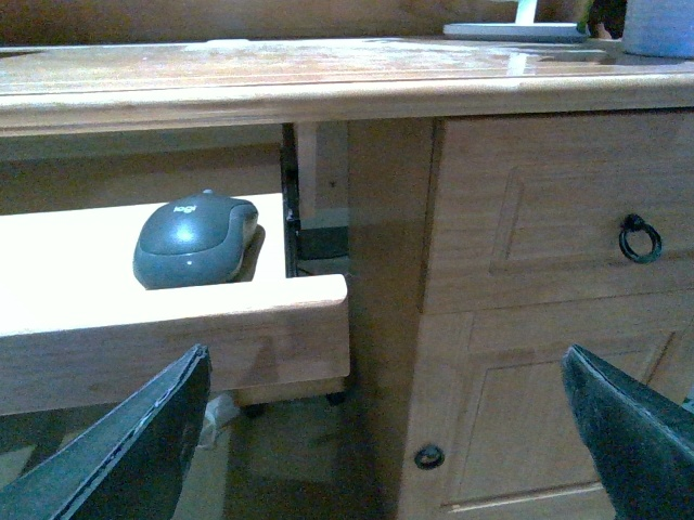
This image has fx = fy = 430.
end effector to the mouse axial (centimeters) = 11
the mouse lateral position vs fingertips (centimeters; count left as positive) = 8
